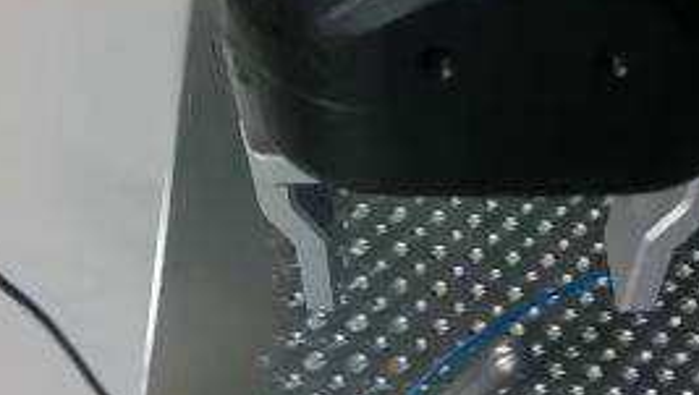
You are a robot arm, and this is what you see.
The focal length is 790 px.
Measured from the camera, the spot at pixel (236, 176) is 40.3 centimetres away.
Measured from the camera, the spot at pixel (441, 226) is 40.7 centimetres away.
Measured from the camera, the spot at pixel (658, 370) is 39.2 centimetres away.
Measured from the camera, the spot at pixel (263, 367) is 36.1 centimetres away.
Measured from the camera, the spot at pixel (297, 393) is 35.8 centimetres away.
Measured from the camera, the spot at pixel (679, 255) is 42.6 centimetres away.
